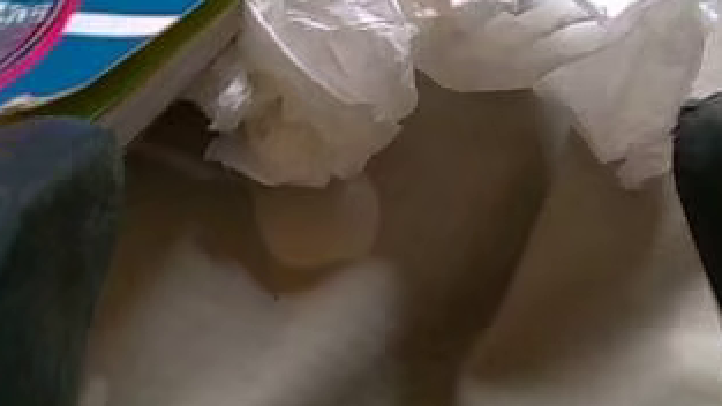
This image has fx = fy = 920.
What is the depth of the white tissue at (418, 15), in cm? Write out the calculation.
Real size ≈ 7.2 cm
Edges: (246, 14), (714, 17)
Size in the image = √((714 - 246)² + (17 - 14)²) = 468 px
Depth = focal length · real size / size in the image = 920 · 7.2 / 468 = 14.2 cm
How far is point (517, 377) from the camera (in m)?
0.138
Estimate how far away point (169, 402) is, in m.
0.147
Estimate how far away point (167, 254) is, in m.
0.151
